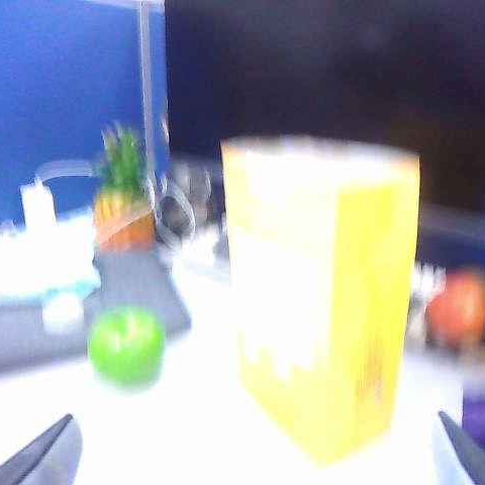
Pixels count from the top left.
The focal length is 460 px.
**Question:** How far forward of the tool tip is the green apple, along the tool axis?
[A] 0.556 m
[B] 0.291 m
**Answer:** [B] 0.291 m

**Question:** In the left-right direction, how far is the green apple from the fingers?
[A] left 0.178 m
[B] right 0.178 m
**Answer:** [A] left 0.178 m

